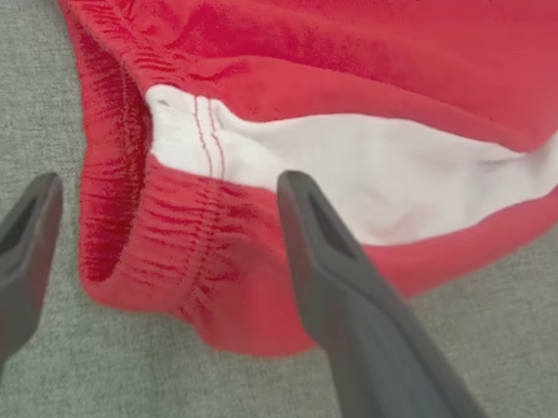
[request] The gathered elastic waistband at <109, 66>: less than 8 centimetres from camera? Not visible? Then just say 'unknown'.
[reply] No.
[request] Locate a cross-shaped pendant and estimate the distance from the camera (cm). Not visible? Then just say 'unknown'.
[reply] unknown
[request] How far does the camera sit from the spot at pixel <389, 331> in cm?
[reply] ~7.9 centimetres.
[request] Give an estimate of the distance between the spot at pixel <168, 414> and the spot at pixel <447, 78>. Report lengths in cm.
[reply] ~14.4 centimetres.
